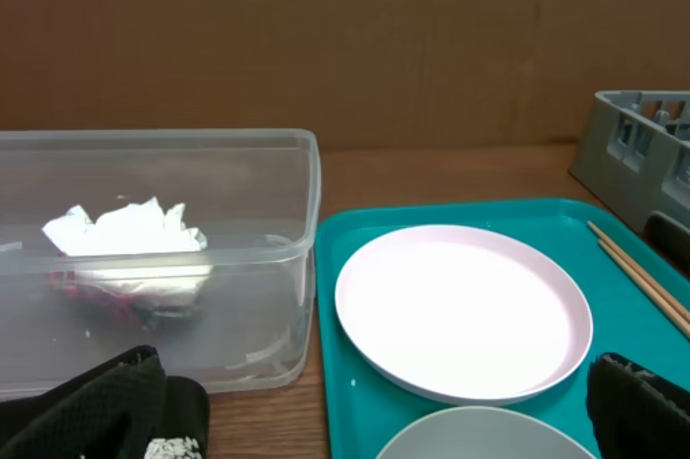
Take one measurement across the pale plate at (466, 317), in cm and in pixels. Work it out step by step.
Real size ≈ 18.1 cm
Opposite edges: (337, 311), (591, 319)
Size in pixels = √((591 − 337)² + (319 − 311)²) = 254 px
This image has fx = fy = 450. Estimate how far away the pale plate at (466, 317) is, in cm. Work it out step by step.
Depth = focal length × real size ÷ size in pixels = 450 × 18.1 ÷ 254 = 32.1 cm
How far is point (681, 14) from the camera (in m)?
0.59
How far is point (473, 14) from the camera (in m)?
0.55
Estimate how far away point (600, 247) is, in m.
0.42
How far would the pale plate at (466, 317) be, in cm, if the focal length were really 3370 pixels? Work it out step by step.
Depth = focal length × real size ÷ size in pixels = 3370 × 18.1 ÷ 254 = 240.1 cm
